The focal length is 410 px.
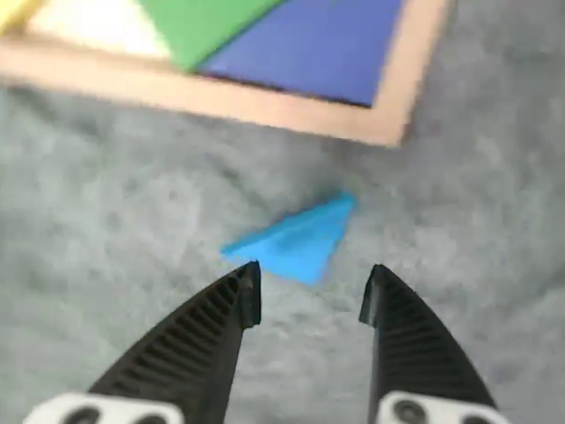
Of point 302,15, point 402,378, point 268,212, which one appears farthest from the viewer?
point 268,212

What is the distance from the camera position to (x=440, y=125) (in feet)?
0.414

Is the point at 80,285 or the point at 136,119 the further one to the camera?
the point at 80,285

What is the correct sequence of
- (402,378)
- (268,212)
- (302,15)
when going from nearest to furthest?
1. (402,378)
2. (302,15)
3. (268,212)

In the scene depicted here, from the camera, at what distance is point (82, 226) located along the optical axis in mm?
147

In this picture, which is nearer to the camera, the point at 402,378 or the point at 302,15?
the point at 402,378

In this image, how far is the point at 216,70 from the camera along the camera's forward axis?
0.116 meters

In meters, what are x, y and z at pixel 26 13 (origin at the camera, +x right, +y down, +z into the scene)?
(-0.070, -0.054, 0.110)

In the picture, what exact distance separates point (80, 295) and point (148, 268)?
0.105ft

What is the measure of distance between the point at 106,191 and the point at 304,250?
71 mm

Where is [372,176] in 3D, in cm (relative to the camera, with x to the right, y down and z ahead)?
(3.0, -1.2, 13.5)

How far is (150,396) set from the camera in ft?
0.255

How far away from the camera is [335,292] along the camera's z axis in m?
0.158

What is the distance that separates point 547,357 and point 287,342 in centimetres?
10.6

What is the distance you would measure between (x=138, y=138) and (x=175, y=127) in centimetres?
1.3

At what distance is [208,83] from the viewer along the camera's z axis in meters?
0.119

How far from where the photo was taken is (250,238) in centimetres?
14.5

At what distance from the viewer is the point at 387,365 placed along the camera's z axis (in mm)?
86

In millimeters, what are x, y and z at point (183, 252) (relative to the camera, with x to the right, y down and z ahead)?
(-37, 15, 151)

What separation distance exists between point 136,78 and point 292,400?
14.8 centimetres

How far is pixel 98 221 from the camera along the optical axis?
0.480ft
